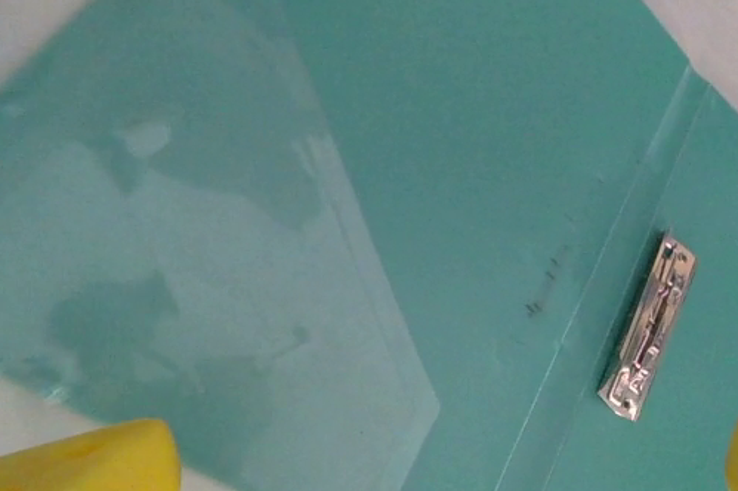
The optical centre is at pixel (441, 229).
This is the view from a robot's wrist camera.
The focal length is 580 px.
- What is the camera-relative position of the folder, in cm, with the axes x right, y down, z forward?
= (0.7, -3.9, 25.8)
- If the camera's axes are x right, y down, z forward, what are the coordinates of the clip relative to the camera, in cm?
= (10.4, 5.9, 29.2)
